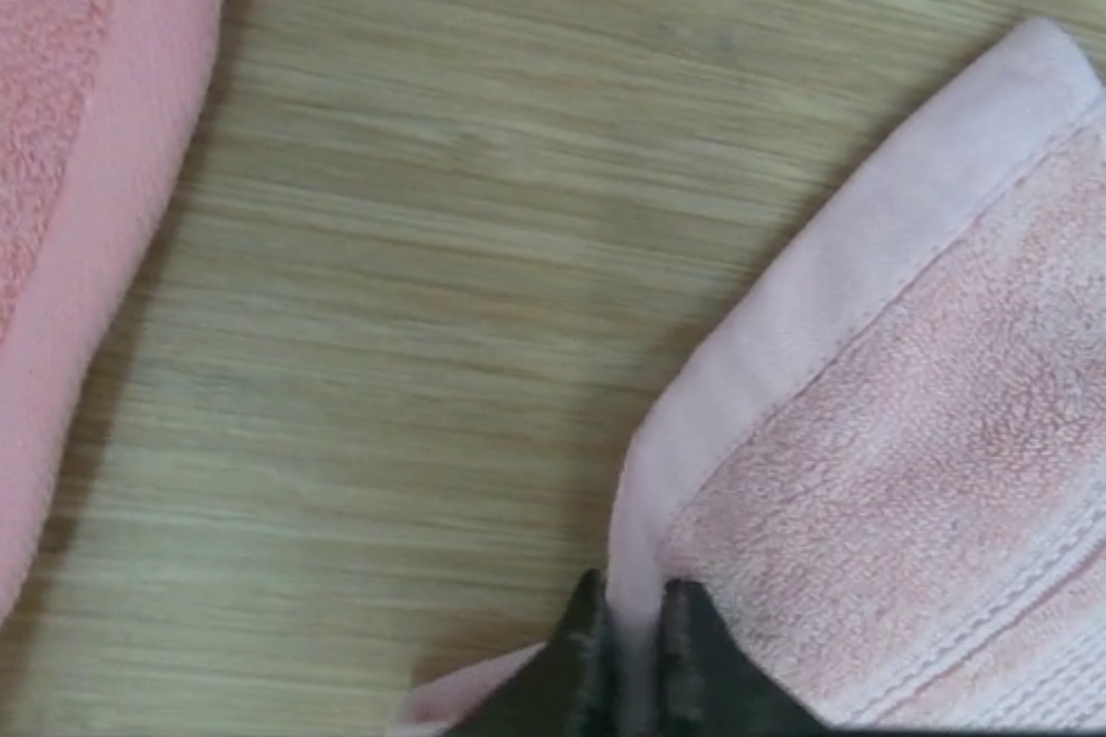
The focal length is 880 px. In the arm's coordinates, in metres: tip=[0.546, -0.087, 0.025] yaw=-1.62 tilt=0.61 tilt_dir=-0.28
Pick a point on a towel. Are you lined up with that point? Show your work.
Towel: at (77, 43)
Going straight down, the gripper lands at: (641, 585)
Offset right in the picture ≈ -0.073 m
Offset up in the picture ≈ 0.082 m
Picture right, in the arm's axes = (cos(yaw), sin(yaw)) = (cos(-1.62), sin(-1.62)) = (-0.049, -0.999)
Picture up, in the arm's axes = (-sin(yaw), cos(yaw)) = (0.999, -0.049)
Move = offset right × picture right + offset up × picture up = -0.073 × (-0.049, -0.999) + 0.082 × (0.999, -0.049) = (0.085, 0.069) m
Goal = tip + move = (0.546, -0.087) + (0.085, 0.069) = (0.631, -0.018) m
Length of the move = √(0.085² + 0.069²) = 0.109 m
Lined up (within 0.02 m)? 0.109 ≥ 0.02, so no
